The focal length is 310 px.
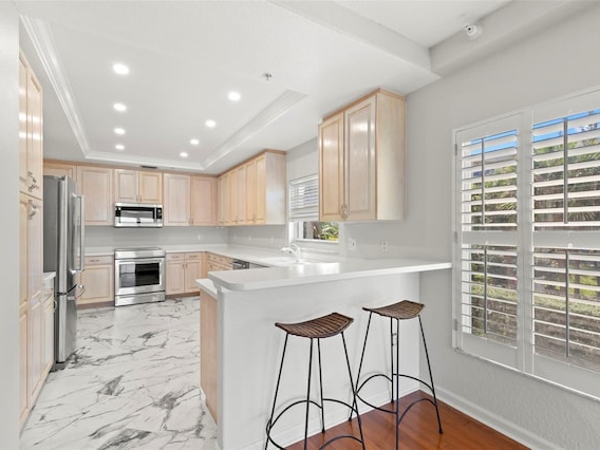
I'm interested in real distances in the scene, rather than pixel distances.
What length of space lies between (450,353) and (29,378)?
2927 millimetres

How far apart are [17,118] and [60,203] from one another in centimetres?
145

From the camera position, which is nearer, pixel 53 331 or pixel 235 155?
pixel 53 331

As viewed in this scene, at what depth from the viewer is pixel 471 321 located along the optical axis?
2.16 m

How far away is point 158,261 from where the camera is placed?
576cm

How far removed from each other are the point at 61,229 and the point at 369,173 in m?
2.71

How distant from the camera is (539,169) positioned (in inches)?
69.1

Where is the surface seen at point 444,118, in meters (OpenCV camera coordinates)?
(1.11, -0.82, 2.38)

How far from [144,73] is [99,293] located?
4231 millimetres

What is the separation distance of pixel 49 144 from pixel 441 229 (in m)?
4.83

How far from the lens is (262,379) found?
1874mm

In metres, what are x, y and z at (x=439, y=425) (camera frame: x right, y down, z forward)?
(0.92, 1.31, 2.03)

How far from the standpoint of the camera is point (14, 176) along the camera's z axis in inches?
62.8

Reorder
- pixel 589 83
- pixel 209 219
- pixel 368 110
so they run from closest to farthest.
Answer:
pixel 589 83 → pixel 368 110 → pixel 209 219

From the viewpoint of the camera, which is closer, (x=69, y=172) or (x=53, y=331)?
(x=53, y=331)

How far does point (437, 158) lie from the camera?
7.92 feet

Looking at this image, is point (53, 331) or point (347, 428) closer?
point (347, 428)

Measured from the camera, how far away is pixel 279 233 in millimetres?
4942

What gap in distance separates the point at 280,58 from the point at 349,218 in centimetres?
137

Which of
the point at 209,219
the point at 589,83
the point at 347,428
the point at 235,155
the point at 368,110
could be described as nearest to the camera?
the point at 589,83

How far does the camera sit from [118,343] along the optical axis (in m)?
3.68

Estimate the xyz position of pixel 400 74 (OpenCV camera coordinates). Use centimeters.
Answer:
(75, -112, 231)

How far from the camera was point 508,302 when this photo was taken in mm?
1925
